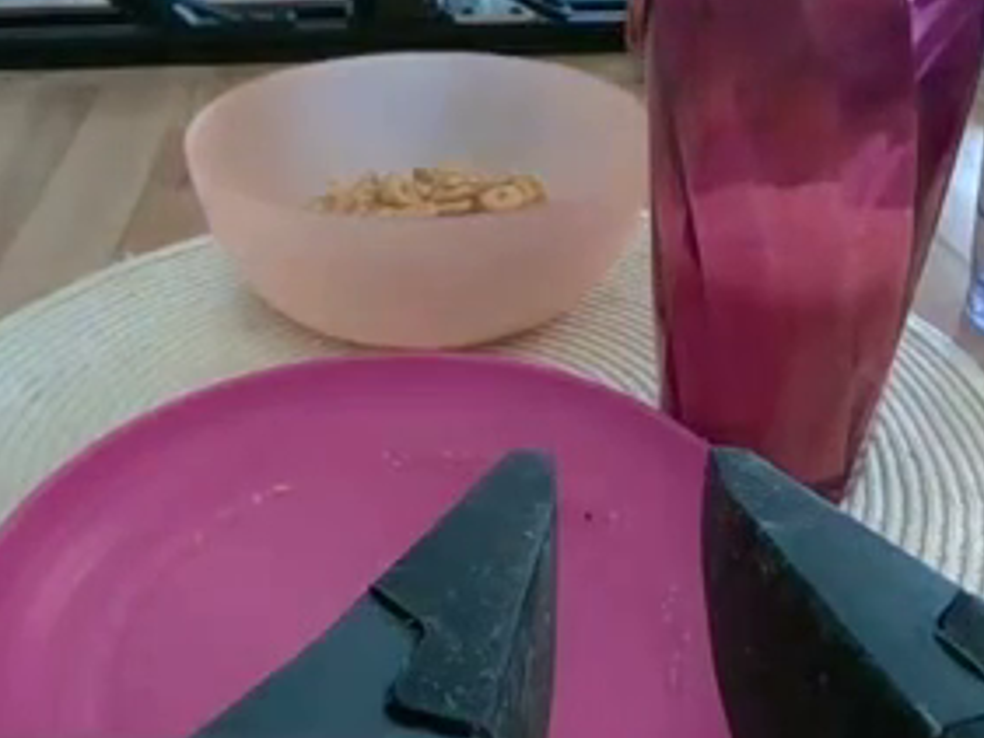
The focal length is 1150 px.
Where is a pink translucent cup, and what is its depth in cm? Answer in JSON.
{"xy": [817, 12], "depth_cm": 25.8}
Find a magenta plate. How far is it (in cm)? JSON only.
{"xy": [211, 533], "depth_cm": 31.8}
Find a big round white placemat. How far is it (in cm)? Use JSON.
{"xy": [155, 327], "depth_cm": 43.1}
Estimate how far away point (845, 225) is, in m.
0.288
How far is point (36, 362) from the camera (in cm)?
40.9
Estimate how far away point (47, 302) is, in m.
0.445
